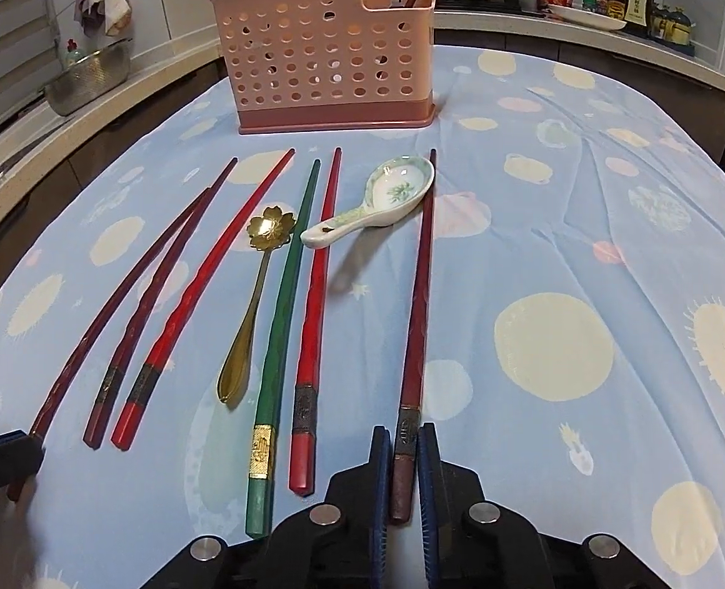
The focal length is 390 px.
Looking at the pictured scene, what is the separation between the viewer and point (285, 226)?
210mm

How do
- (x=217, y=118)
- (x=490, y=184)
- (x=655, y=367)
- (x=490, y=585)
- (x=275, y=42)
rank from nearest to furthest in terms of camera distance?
(x=490, y=585) → (x=655, y=367) → (x=490, y=184) → (x=275, y=42) → (x=217, y=118)

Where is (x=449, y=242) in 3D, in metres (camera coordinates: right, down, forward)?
(0.043, -0.027, 0.191)

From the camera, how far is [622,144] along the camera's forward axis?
10.86 inches

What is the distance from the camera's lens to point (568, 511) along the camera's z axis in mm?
96

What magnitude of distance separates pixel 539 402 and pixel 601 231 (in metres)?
0.122

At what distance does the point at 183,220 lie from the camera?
0.244 metres

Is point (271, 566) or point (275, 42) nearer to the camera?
point (271, 566)

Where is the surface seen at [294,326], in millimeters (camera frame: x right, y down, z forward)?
(-29, 13, 164)

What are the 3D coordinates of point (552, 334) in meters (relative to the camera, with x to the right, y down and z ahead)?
(0.078, 0.015, 0.145)

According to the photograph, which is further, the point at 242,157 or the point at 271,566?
the point at 242,157

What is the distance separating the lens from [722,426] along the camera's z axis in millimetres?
100

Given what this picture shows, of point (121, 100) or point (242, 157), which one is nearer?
point (242, 157)

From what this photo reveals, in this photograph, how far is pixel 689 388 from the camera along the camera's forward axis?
4.56 inches

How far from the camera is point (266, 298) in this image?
179mm

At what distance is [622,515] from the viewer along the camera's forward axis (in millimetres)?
90

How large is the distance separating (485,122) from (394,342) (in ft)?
0.809

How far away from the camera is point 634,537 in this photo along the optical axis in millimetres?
83

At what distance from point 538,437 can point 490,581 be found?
0.071 metres

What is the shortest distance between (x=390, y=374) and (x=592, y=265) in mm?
118

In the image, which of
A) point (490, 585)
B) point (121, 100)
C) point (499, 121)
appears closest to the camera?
point (490, 585)

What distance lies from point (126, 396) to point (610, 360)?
210mm

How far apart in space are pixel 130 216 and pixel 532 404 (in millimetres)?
306
